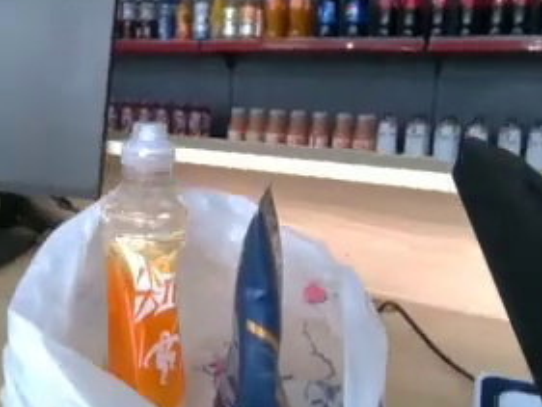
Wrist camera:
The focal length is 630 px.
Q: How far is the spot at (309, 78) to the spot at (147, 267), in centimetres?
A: 192.3 centimetres.
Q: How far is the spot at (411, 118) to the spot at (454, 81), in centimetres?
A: 16.9 centimetres.
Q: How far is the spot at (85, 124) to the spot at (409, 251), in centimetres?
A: 43.5 centimetres.
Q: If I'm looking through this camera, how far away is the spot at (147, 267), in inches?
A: 17.0 inches.
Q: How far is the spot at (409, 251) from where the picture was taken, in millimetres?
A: 770 millimetres.
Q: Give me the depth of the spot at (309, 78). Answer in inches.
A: 89.7 inches.
